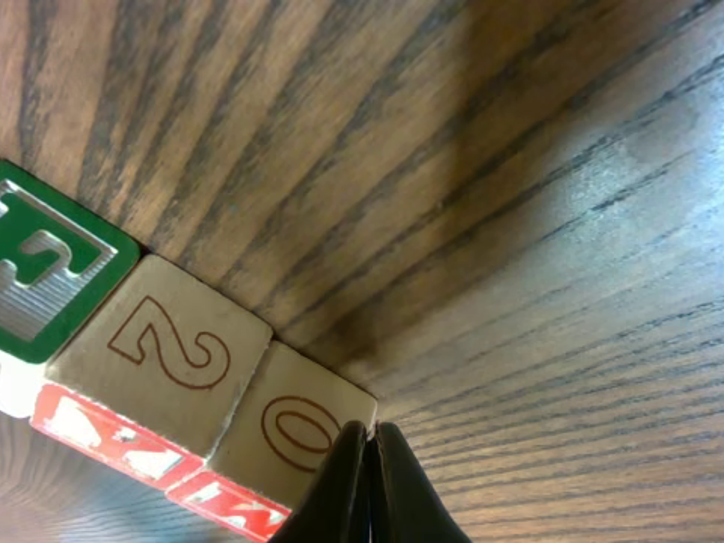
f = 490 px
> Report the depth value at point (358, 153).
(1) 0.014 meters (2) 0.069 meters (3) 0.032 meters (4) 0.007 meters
(2) 0.069 meters
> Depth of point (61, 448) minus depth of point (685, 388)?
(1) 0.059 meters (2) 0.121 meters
(2) 0.121 meters
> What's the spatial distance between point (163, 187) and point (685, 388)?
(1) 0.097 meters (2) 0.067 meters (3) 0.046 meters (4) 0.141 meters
(1) 0.097 meters
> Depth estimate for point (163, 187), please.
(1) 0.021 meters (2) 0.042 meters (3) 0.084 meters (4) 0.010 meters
(3) 0.084 meters
